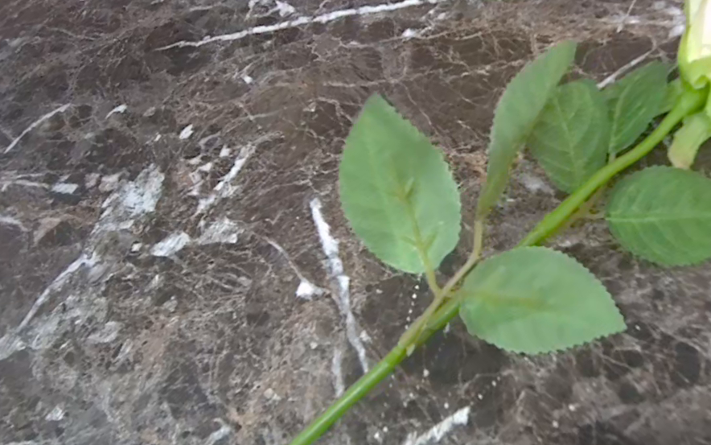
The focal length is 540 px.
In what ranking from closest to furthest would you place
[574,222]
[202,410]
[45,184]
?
[574,222]
[202,410]
[45,184]

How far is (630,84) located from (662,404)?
0.116 m

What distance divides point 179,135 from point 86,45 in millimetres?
145

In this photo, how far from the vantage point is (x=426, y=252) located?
0.168 metres

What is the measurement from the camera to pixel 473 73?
10.09 inches

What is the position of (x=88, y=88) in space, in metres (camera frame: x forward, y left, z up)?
(0.390, 0.152, 0.077)

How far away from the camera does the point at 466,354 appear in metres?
0.184

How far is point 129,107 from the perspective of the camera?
0.359 m

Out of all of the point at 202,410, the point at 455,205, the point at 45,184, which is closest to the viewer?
the point at 455,205

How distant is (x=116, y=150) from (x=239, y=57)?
3.12 inches

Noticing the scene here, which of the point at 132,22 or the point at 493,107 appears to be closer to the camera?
the point at 493,107

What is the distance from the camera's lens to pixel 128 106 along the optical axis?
36.0 cm

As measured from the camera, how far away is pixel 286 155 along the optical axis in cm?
28.1

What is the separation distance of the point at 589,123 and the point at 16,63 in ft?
1.341

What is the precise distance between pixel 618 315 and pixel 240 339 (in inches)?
5.69

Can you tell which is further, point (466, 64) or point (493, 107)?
point (466, 64)

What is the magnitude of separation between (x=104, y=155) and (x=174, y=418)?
16.7 cm

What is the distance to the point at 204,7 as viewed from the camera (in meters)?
0.394

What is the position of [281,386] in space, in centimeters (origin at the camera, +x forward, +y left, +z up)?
(21.2, 2.3, -5.5)

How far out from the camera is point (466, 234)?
0.210 m

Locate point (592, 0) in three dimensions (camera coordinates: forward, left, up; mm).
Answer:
(247, -117, 104)

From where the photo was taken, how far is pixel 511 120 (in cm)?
17.5

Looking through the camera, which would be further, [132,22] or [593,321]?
[132,22]
